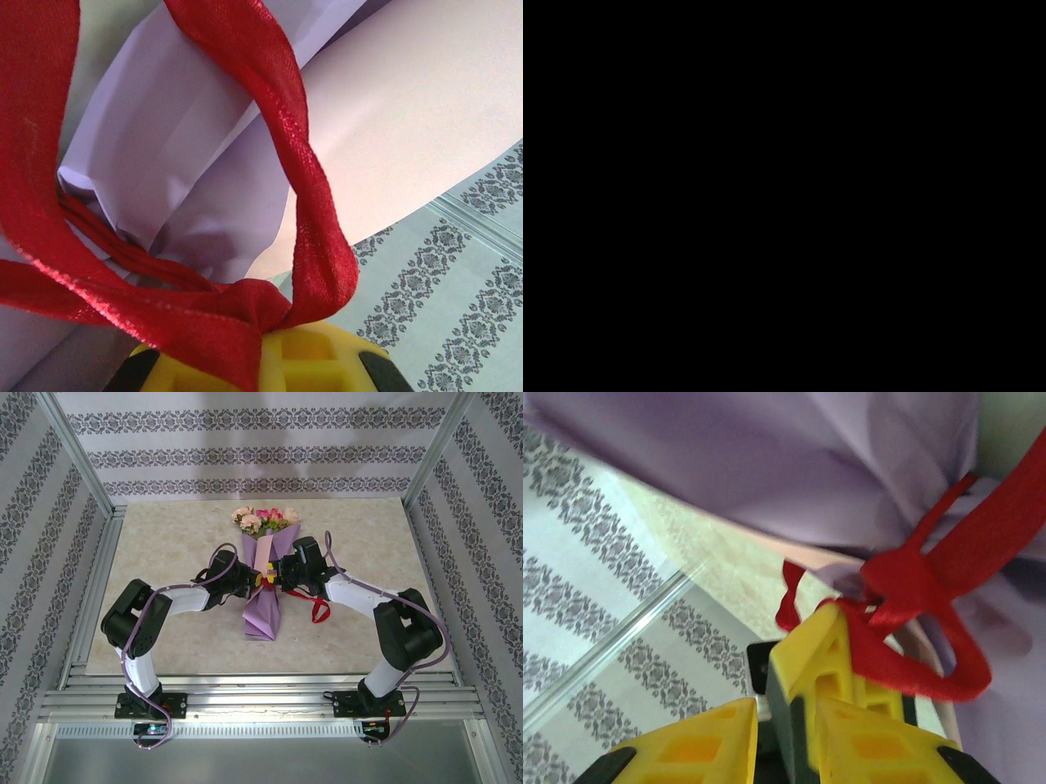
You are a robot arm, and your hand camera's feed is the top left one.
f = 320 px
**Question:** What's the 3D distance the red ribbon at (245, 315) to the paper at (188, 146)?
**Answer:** 4.6 cm

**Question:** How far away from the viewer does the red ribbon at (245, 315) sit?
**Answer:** 7.3 cm

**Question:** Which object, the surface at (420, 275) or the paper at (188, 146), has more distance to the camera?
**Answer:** The surface at (420, 275)

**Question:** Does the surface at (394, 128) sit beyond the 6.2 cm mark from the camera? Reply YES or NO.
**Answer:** YES

